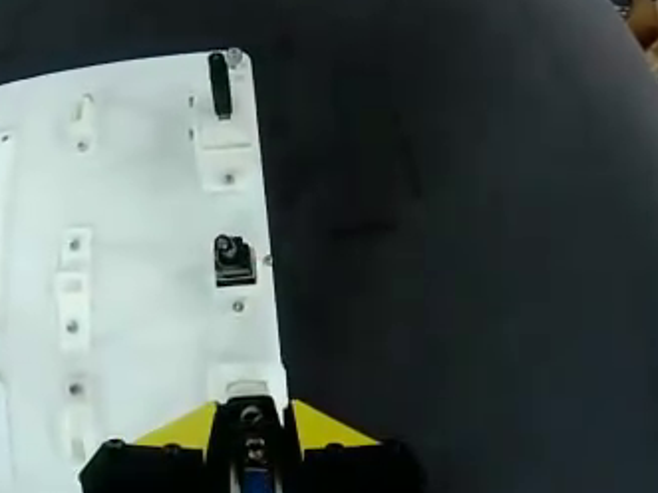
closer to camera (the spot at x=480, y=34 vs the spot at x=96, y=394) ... spot at x=96, y=394
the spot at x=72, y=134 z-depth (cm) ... 18.8
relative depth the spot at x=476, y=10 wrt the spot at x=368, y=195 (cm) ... 7.2
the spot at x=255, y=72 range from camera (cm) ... 22.8
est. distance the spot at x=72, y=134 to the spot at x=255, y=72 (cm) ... 10.9
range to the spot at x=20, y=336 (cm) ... 15.7
